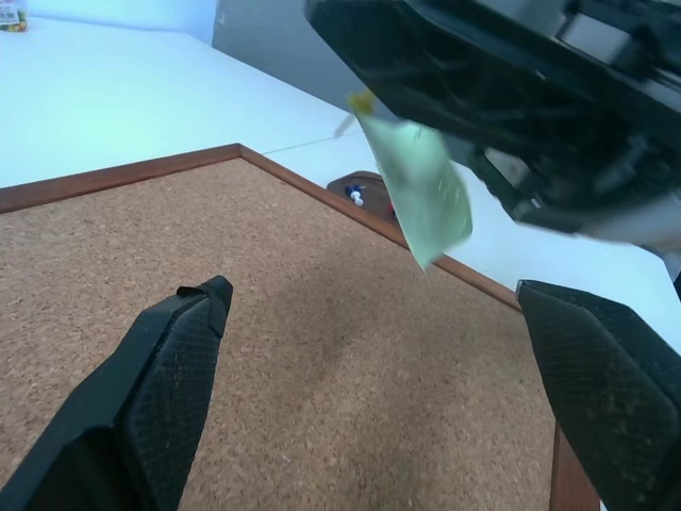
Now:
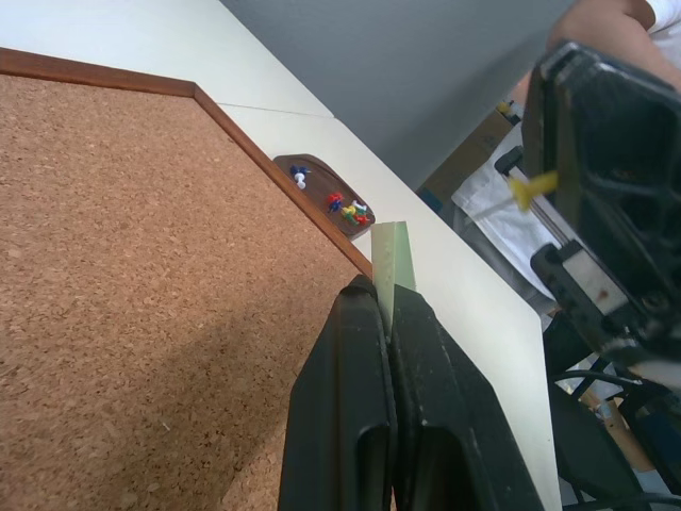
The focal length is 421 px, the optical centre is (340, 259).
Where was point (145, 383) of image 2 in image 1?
[259, 423]
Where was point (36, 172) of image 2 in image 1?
[130, 265]
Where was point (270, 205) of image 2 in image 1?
[334, 231]
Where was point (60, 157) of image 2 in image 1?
[144, 246]
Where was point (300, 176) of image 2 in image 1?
[356, 194]
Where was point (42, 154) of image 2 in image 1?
[130, 249]
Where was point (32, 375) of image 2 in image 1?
hidden
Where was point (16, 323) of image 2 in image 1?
hidden
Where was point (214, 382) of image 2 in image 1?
[320, 409]
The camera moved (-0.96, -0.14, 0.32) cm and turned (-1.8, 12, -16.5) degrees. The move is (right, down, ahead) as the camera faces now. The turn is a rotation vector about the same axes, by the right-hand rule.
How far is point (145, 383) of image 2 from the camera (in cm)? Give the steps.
Match in image 1: (259, 423)
Lens distortion: small
Without the rotation = (259, 423) rotated by (1.8, -12, 16.5) degrees = (119, 375)
Shift in x = 119 - 145 = -26 px
Pixels from centre = 119 - 340 = -221 px
Depth = (focal length * move right - pixels from centre * move ahead) / shift = (421 * (-0.96) - (-221) * 0.32) / (-26) = (-404.16 - (-70.72)) / (-26) = -333.44 / (-26) = 12.8 cm
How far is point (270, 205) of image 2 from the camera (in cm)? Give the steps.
Match in image 1: (334, 231)
Lens distortion: small
Without the rotation = (334, 231) rotated by (1.8, -12, 16.5) degrees = (256, 204)
Shift in x = 256 - 270 = -14 px
Pixels from centre = 256 - 340 = -84 px
Depth = (focal length * move right - pixels from centre * move ahead) / shift = (421 * (-0.96) - (-84) * 0.32) / (-14) = (-404.16 - (-26.88)) / (-14) = -377.28 / (-14) = 26.9 cm
